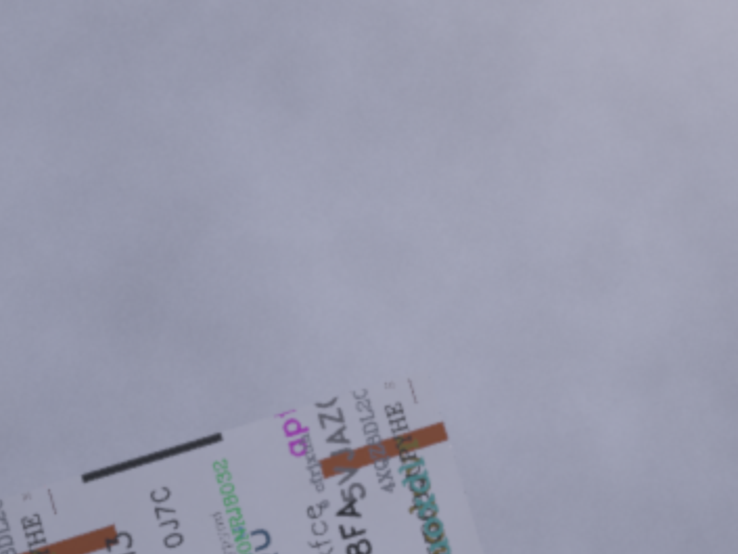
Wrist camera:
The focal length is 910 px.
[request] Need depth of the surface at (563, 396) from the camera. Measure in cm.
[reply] 22.1cm
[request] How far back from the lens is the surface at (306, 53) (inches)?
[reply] 8.9in
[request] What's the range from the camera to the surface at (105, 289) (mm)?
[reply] 214mm
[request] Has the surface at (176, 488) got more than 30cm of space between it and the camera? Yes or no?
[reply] no
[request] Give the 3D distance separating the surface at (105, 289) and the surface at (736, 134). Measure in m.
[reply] 0.163m
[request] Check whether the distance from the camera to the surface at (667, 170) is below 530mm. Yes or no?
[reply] yes
